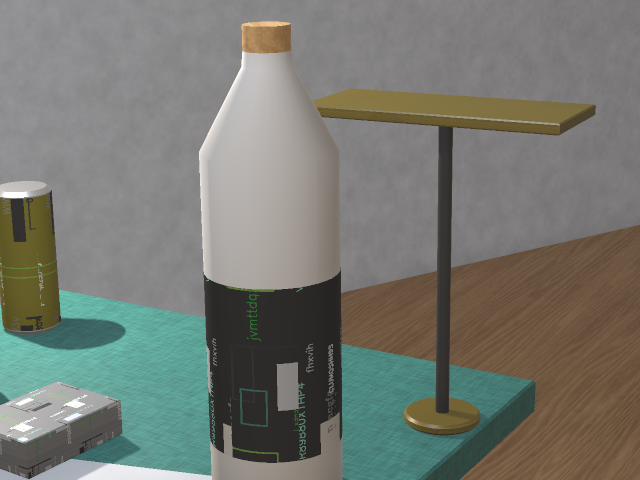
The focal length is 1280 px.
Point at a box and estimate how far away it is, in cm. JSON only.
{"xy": [54, 427], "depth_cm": 90.1}
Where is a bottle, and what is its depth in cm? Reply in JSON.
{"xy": [272, 273], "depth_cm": 77.9}
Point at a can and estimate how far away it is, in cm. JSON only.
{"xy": [28, 259], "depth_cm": 115.2}
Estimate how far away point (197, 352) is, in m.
1.12
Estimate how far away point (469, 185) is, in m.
4.09
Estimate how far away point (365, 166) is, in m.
3.84
